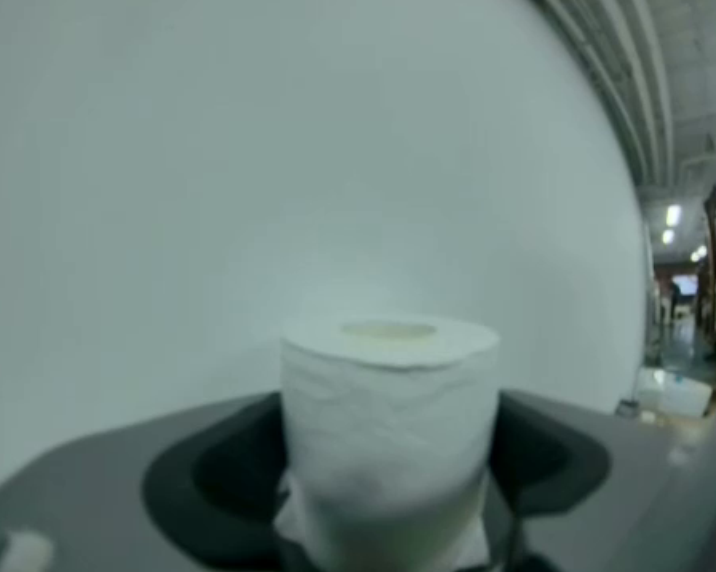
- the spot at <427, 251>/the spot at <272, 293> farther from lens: spot at <427, 251>
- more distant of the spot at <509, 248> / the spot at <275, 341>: spot at <509, 248>
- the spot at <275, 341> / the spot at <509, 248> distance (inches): 8
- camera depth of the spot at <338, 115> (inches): 5
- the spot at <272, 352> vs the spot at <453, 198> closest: spot at <272, 352>
